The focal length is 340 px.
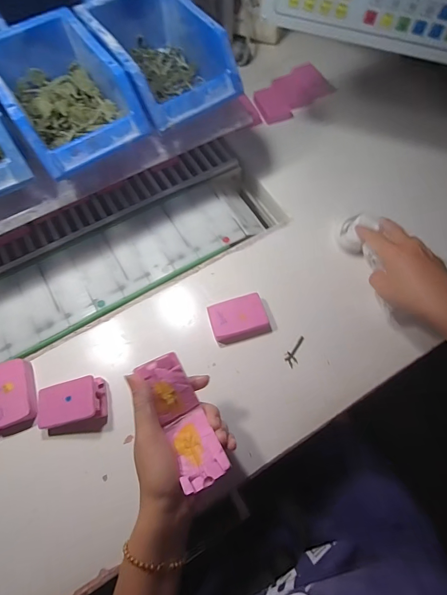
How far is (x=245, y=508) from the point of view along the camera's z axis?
0.406 meters

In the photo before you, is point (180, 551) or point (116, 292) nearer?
point (180, 551)

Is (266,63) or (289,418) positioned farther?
(266,63)

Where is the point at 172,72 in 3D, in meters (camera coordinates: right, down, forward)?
(-0.067, -0.297, 0.445)

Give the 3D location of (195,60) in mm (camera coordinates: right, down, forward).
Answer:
(-36, -313, 443)

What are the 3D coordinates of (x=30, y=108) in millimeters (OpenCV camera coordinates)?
(-230, -225, 406)

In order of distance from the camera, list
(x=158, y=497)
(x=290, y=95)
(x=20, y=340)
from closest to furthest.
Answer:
(x=158, y=497) → (x=20, y=340) → (x=290, y=95)

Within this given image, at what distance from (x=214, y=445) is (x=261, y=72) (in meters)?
0.638

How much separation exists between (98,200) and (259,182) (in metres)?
0.250

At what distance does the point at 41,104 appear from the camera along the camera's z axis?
0.404 m

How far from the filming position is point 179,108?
0.391 m

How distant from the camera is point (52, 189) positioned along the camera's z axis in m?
0.390

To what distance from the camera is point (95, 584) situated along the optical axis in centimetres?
33.5

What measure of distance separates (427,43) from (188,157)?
0.336 m

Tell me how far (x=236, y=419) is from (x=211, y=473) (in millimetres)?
97

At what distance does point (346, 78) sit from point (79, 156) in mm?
488

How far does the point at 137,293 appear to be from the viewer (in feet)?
1.479

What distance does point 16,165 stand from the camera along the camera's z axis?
1.142 ft

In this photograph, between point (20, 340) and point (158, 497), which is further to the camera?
point (20, 340)

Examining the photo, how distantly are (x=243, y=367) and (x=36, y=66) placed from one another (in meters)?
0.449

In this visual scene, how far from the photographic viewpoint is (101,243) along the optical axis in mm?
481

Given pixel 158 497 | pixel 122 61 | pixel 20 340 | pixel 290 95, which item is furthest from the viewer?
pixel 290 95

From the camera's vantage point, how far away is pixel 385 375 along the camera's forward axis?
0.409 m
